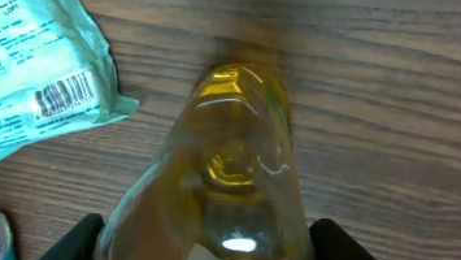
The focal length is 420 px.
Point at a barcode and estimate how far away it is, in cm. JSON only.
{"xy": [66, 92], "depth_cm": 18.0}
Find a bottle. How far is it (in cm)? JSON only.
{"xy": [205, 256], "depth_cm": 7.8}
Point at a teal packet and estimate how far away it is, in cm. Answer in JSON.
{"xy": [7, 85], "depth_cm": 17.8}
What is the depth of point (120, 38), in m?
0.194
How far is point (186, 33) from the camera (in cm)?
19.0
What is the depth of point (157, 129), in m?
0.202
